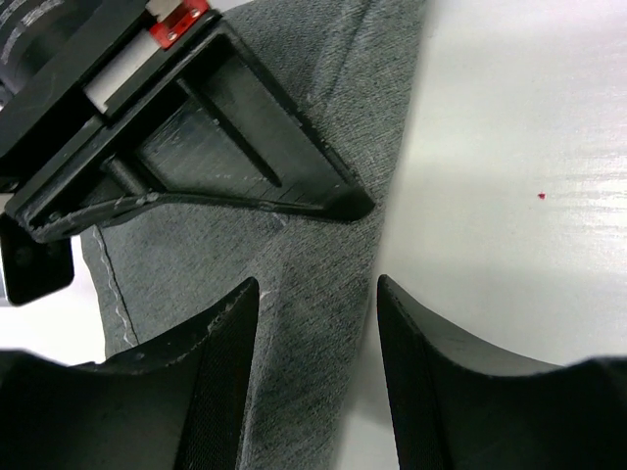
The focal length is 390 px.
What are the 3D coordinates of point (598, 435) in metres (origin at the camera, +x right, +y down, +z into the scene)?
(0.026, 0.019, 0.036)

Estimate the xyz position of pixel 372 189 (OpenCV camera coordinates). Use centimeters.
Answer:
(2.4, -2.1, 16.9)

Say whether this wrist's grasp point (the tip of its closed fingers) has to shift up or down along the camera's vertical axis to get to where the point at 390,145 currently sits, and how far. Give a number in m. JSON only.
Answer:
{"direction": "up", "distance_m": 0.058}

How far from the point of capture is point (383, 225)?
169 millimetres

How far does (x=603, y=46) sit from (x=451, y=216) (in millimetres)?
75

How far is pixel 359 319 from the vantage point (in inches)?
6.66

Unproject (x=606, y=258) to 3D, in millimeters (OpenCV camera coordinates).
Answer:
(92, 7, 122)

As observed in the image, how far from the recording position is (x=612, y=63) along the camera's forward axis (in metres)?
0.125

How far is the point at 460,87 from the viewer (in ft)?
0.504

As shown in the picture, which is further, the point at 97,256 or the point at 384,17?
the point at 97,256

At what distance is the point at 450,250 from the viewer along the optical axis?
151mm

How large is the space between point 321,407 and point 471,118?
139 mm

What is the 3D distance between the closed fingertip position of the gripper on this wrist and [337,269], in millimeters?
28

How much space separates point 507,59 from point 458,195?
54 millimetres

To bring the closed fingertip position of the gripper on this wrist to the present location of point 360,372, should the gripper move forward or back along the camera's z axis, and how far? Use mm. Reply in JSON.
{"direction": "forward", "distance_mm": 20}

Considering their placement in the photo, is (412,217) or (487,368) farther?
(412,217)

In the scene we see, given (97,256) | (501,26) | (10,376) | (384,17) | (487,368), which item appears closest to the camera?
(10,376)

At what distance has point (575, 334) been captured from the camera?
12.5cm

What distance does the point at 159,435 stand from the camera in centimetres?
6.2

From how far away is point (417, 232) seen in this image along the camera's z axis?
15.9 centimetres

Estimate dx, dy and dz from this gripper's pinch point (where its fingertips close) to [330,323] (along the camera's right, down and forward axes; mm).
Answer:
(7, 21, 24)

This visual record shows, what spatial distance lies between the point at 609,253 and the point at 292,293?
0.124 meters

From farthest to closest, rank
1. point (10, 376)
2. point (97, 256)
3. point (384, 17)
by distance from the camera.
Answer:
1. point (97, 256)
2. point (384, 17)
3. point (10, 376)

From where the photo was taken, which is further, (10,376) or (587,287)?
(587,287)

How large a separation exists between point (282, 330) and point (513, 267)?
4.08 inches

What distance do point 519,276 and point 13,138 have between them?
0.655 ft

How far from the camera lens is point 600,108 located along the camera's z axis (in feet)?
0.414
